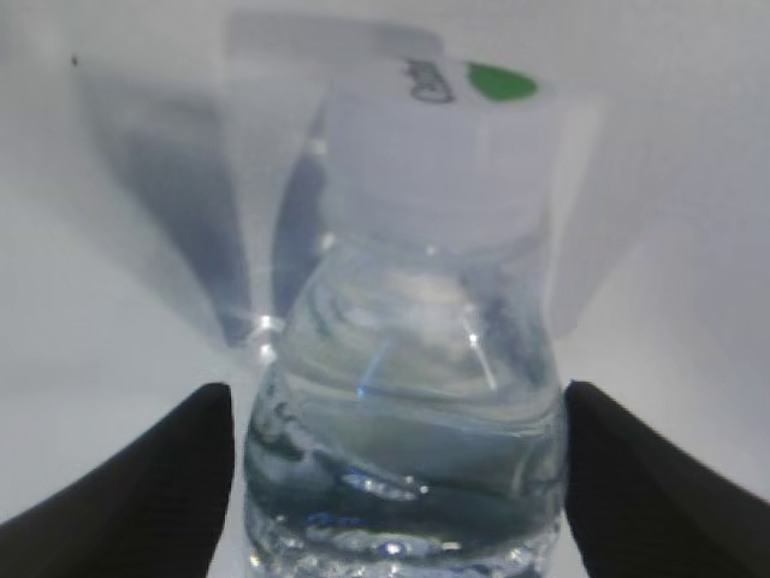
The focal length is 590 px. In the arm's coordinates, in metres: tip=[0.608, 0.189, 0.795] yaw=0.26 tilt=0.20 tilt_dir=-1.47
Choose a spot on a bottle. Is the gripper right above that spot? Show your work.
Bottle: at (421, 400)
Where the gripper would land: (398, 389)
Offset right in the image ≈ 0.006 m
Offset up in the image ≈ -0.003 m
Image right, in the arm's axes = (cos(yaw), sin(yaw)) = (cos(0.26), sin(0.26)) = (0.966, 0.257)
Image up, in the arm's axes = (-sin(yaw), cos(yaw)) = (-0.257, 0.966)
Move = offset right × image right + offset up × image up = 0.006 × (0.966, 0.257) + (-0.003) × (-0.257, 0.966) = (0.007, -0.001) m
Target = tip + move = (0.608, 0.189) + (0.007, -0.001) = (0.615, 0.188) m
Length of the move = √(0.007² + (-0.001)²) = 0.007 m
Lined up (within 0.02 m)? 0.007 < 0.02, so yes
